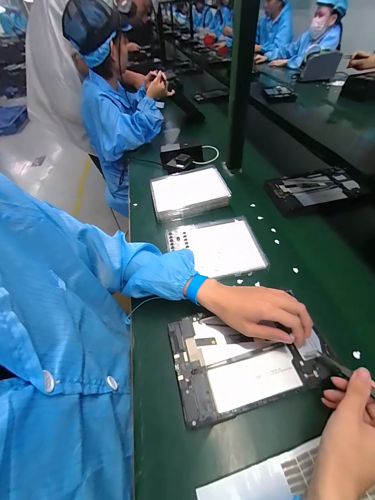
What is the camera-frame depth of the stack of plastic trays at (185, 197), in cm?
64.0
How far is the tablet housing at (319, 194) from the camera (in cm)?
60.7
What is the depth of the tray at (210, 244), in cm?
50.5
